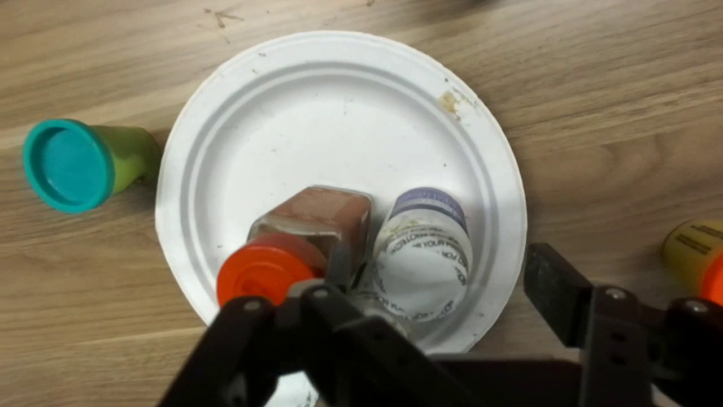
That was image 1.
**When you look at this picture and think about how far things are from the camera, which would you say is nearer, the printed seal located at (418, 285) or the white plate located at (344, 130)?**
printed seal

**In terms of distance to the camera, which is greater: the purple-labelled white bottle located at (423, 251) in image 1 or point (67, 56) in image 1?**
point (67, 56) in image 1

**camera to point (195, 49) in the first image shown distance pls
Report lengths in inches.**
9.8

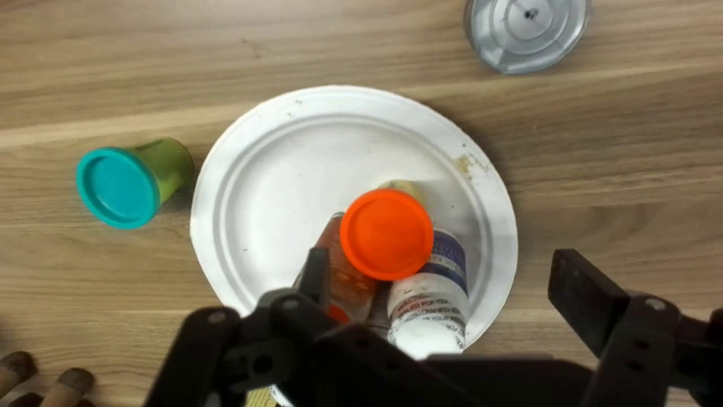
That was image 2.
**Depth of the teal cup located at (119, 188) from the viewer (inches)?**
9.9

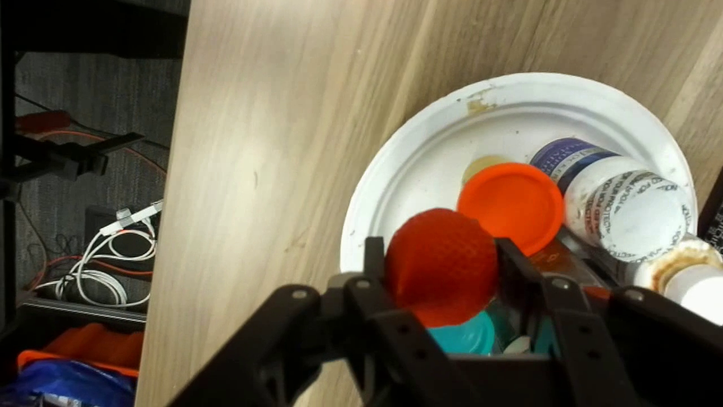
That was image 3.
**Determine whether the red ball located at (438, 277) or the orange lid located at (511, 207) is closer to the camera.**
red ball

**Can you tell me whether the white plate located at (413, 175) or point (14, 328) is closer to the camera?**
white plate located at (413, 175)

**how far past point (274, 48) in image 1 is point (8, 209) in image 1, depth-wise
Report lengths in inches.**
3.3

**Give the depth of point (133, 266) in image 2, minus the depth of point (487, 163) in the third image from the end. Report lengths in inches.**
4.9

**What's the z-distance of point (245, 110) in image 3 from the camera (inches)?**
9.7

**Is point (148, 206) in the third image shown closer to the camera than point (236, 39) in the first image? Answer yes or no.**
No

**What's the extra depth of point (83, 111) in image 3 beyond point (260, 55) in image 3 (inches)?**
42.1

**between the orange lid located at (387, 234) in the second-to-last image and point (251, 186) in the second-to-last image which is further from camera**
point (251, 186) in the second-to-last image

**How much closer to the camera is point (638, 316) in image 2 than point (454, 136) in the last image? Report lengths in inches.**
5.4

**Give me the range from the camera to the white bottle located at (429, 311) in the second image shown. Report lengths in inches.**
8.0

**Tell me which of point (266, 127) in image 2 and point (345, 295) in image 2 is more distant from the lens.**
point (266, 127) in image 2

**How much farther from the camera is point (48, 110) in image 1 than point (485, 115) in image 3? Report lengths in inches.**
1.7

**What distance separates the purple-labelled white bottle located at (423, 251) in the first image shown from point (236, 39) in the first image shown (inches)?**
6.7

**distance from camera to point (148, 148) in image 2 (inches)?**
10.2

